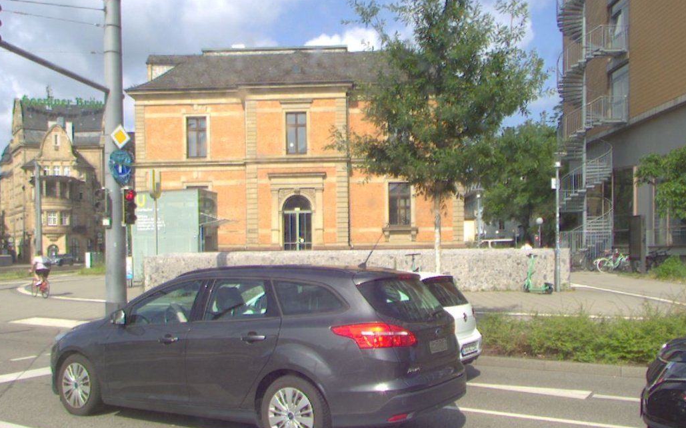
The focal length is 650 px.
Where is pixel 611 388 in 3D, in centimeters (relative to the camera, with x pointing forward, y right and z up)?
(806, 329, -207)

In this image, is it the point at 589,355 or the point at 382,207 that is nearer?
the point at 589,355

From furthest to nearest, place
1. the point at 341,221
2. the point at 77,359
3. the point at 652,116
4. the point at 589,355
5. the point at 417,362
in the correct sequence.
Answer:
the point at 341,221, the point at 652,116, the point at 589,355, the point at 77,359, the point at 417,362

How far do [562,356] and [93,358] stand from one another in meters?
6.65

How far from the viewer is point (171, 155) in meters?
40.1

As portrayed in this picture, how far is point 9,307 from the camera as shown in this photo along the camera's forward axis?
1984cm

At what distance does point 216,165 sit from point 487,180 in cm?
3047

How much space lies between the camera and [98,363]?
6.31 metres

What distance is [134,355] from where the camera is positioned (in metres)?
5.99

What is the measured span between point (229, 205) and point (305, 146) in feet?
26.8

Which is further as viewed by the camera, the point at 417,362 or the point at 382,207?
the point at 382,207

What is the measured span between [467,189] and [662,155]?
2469 cm

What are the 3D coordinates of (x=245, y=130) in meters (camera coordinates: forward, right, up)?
(40.13, -6.00, 4.90)

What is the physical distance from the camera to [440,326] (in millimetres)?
5420

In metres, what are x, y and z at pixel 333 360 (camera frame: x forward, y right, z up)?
(4.93, -0.07, -1.08)

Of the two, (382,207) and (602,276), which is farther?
(382,207)

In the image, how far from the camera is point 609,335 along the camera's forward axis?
9425 millimetres

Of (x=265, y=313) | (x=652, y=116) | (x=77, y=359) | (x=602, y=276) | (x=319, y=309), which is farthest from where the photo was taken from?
(x=652, y=116)

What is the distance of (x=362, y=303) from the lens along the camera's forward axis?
5065 mm

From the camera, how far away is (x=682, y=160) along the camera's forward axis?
90.0 ft

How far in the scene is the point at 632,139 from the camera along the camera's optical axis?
118 feet

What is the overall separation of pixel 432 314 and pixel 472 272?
53.1 feet

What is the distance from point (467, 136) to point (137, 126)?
32321mm
